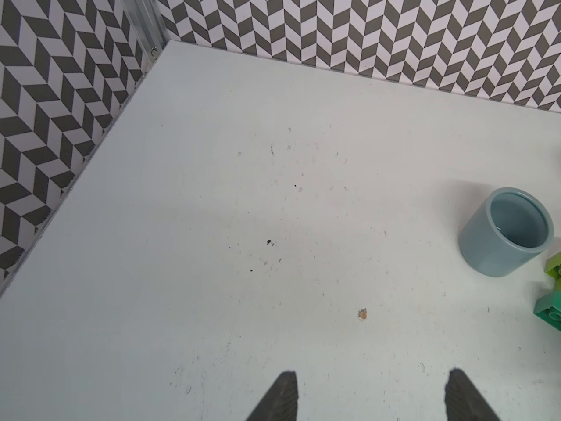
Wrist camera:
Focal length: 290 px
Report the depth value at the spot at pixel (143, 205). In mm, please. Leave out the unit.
387
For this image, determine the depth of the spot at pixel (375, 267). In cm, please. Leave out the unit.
32.1
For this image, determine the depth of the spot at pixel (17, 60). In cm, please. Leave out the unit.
37.9
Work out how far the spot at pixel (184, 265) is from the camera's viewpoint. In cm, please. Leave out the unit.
34.3
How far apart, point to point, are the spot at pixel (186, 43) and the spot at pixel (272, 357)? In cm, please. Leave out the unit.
49.9
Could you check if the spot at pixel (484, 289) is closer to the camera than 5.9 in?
nope
